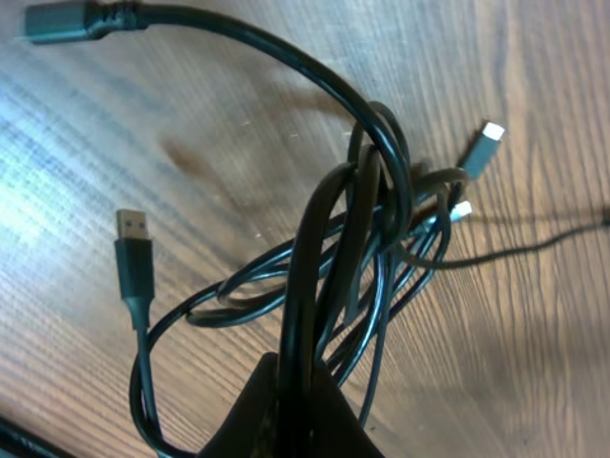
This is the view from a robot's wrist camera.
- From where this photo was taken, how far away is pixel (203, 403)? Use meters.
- About 0.293 meters.
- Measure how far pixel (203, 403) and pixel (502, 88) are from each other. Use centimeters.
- About 27.4 centimeters.
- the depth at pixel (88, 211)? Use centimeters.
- About 20.2 centimeters.
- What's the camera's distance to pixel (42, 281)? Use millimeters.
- About 216 millimeters.
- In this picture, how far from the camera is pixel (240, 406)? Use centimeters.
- About 6.8 centimeters.
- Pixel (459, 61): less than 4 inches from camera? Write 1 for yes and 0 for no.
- 0
